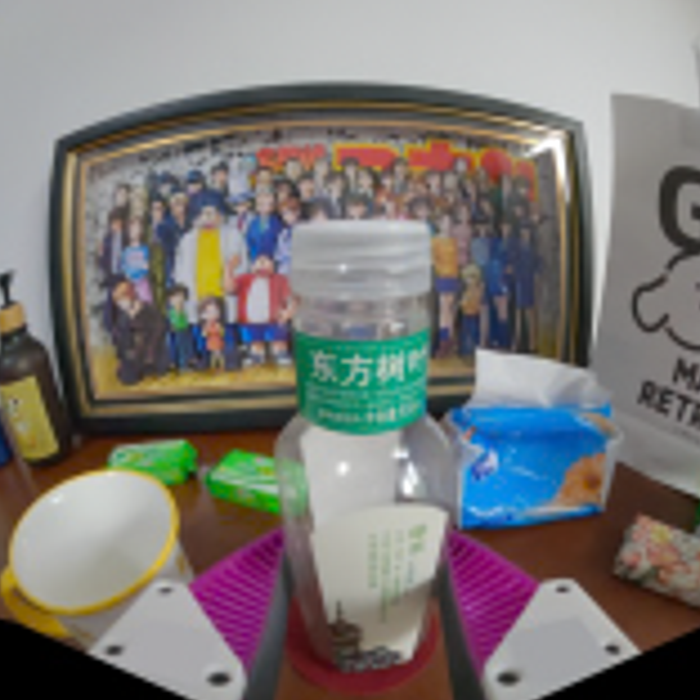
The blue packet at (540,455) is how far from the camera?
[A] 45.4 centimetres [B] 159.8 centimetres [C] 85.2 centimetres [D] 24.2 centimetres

D

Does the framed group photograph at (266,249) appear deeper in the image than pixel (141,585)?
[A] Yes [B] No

A

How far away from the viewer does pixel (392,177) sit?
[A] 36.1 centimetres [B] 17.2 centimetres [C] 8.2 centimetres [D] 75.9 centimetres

A

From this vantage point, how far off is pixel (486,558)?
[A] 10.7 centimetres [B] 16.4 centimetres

A

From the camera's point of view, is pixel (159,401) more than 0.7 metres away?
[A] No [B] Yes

A

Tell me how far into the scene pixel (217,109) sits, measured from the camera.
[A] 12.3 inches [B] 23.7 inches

A

